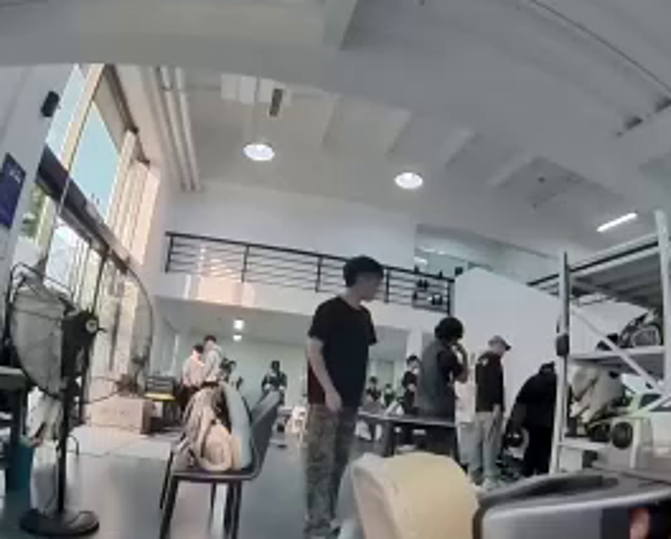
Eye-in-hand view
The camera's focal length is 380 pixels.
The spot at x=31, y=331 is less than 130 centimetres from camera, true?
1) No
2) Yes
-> 1) No
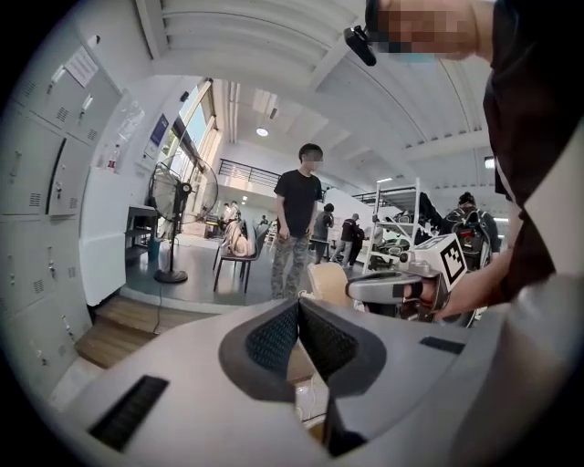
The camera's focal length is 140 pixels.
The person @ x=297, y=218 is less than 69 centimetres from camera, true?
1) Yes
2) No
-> 2) No
